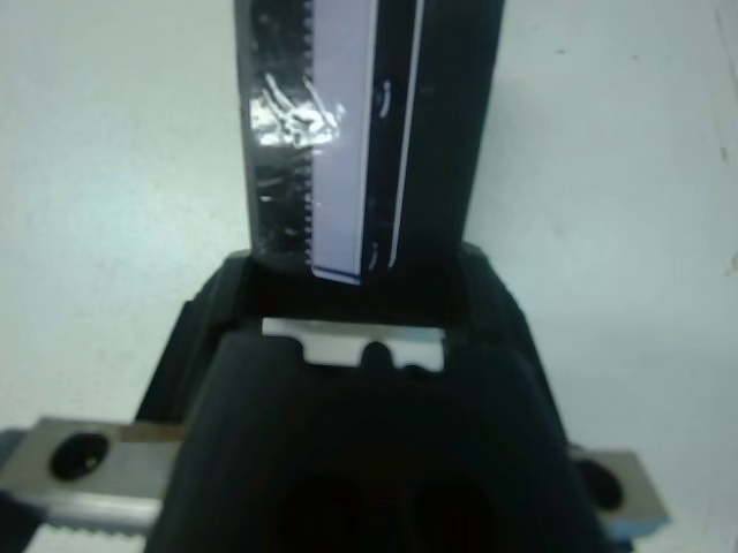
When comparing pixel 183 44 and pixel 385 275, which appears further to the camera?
pixel 183 44

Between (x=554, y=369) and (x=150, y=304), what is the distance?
170 millimetres

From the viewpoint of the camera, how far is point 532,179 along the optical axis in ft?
0.474

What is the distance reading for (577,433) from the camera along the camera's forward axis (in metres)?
0.144

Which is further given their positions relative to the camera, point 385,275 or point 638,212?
point 638,212

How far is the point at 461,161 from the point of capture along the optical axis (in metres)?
0.085

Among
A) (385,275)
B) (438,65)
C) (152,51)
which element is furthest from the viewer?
(152,51)

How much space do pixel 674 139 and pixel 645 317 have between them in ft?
0.258

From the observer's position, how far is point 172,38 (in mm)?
140

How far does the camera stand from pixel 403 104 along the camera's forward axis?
0.079 m

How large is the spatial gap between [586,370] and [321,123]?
14.6 cm

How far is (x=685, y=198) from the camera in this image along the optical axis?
145 millimetres

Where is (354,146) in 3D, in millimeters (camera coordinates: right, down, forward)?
(1, -32, 84)

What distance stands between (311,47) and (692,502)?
23.6cm

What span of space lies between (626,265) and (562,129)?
0.213 feet

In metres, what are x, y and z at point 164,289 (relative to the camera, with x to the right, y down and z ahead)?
(-0.077, 0.005, 0.140)

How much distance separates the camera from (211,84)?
0.142 m

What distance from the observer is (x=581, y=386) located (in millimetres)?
144

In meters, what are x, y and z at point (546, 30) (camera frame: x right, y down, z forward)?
(0.082, -0.106, 0.142)

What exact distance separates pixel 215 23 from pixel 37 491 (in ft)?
0.548

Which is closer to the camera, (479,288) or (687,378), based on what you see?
(479,288)

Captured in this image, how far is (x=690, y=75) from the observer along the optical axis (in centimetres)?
14.5

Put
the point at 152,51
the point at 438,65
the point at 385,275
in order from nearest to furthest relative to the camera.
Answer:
the point at 438,65 → the point at 385,275 → the point at 152,51
